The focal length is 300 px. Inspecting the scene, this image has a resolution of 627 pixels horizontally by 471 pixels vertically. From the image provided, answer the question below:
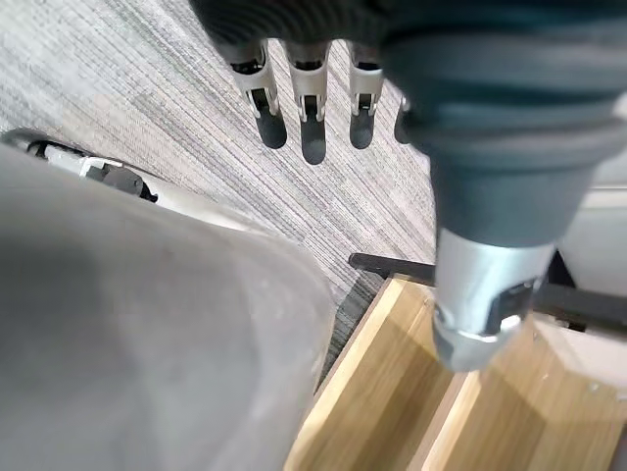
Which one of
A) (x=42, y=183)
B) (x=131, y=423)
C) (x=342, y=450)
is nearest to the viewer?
(x=131, y=423)

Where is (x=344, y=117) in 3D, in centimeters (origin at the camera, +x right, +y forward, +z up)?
(4.7, 61.3, 26.4)

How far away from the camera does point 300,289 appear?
0.514 feet

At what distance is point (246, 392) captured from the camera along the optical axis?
0.341ft

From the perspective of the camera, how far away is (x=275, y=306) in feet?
0.448

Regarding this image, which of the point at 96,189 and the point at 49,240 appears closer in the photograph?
the point at 49,240

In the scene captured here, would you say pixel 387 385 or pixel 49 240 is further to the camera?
pixel 387 385

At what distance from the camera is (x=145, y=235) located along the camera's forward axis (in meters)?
0.104

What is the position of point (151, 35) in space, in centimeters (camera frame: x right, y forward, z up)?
(-25.2, 43.3, 30.8)

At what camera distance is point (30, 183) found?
0.093 meters

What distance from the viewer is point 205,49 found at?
0.469m

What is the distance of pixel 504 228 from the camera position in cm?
5.1

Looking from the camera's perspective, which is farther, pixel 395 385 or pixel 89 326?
pixel 395 385

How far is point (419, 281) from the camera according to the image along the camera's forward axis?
0.512m

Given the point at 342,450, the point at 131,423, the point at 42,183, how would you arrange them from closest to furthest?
1. the point at 131,423
2. the point at 42,183
3. the point at 342,450

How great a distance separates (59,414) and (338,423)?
1.422ft

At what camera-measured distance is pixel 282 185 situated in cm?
54.3

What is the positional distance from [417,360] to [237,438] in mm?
446

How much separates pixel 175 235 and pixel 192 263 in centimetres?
1.4

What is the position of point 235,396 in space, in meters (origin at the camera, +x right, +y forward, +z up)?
(-0.029, 0.098, -0.051)

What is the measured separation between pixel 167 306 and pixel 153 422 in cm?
2.9

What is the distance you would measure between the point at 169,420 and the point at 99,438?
0.052 feet

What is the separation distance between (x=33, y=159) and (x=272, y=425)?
0.136 meters
